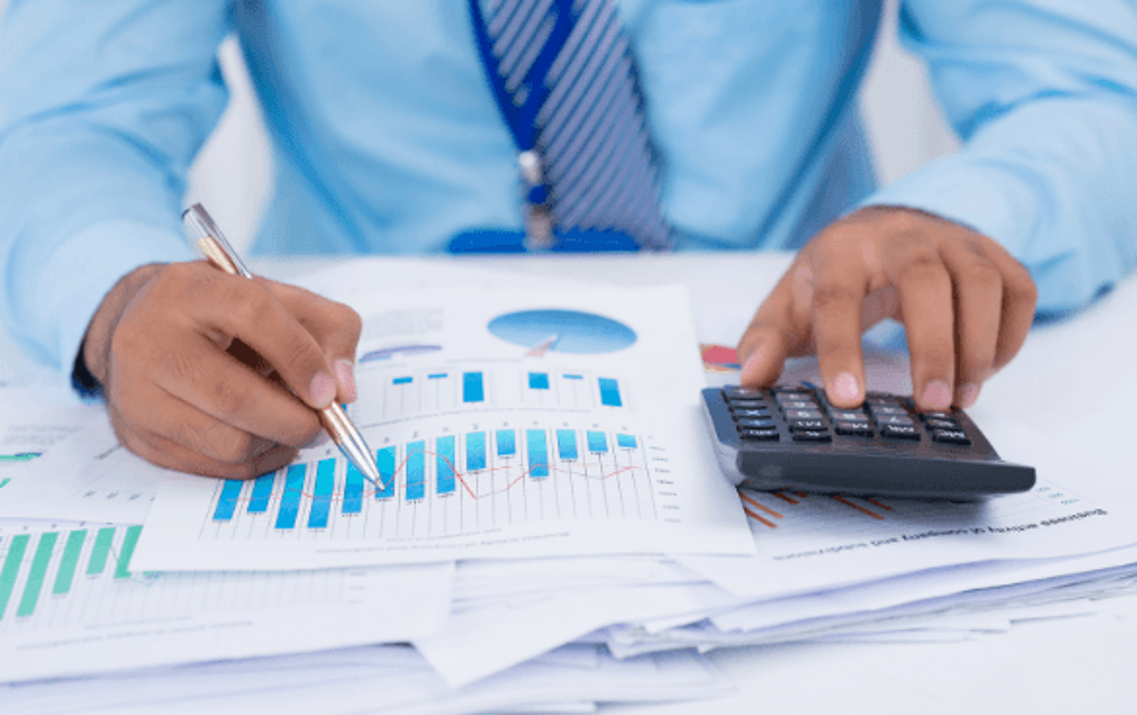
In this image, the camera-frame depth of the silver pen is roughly 38.8 cm.
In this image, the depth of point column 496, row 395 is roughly 41.7 cm.
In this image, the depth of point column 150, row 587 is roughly 32.6 cm.
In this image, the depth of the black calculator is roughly 36.0 cm.
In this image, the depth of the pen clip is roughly 40.9 cm.
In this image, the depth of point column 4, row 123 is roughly 59.5 cm.
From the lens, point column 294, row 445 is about 38.5 cm away.
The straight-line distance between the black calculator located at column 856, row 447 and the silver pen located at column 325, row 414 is 19.2 cm.
